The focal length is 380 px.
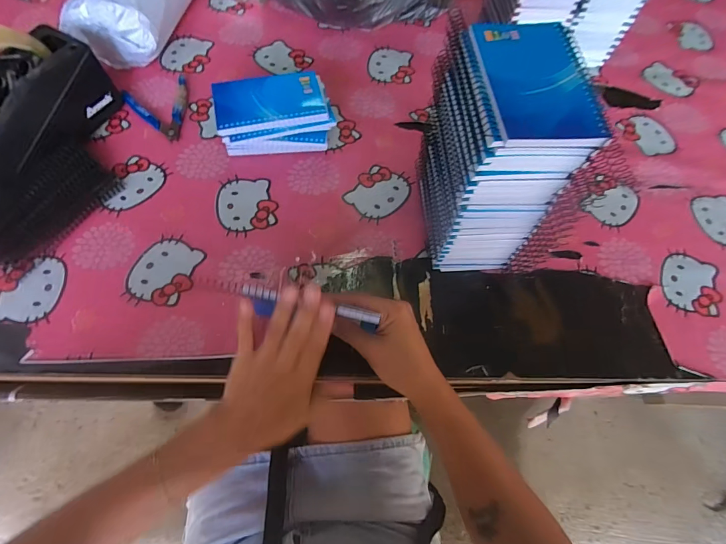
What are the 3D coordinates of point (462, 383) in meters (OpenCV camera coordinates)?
(0.111, 0.124, 0.420)

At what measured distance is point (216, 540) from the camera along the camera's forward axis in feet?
1.465

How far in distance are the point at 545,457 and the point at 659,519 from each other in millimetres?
402

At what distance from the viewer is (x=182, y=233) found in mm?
460

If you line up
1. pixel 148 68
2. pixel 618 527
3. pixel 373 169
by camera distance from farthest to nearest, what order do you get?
pixel 618 527
pixel 148 68
pixel 373 169

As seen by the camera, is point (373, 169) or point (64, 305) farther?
point (373, 169)

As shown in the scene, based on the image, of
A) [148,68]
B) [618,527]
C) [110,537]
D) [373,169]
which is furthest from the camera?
[618,527]

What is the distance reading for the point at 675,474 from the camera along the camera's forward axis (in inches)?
49.63

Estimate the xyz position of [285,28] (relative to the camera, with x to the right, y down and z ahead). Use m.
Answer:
(-0.131, -0.411, 0.635)

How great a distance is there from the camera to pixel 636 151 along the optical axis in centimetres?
56.3

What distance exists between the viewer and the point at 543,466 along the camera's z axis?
3.922ft

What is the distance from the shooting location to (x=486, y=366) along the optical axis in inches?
16.28

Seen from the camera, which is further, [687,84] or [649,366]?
[687,84]

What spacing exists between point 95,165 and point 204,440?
0.377 m

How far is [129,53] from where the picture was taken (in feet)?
1.769

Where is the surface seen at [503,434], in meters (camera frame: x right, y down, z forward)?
(0.443, 0.514, 1.192)

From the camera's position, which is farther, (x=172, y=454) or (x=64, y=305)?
(x=64, y=305)

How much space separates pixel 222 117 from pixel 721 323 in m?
0.647

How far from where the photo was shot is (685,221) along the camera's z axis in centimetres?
51.7

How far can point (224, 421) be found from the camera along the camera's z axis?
346mm

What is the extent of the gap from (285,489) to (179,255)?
1.020 ft

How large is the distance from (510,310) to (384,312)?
174 mm

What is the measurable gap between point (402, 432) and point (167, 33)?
0.682 m
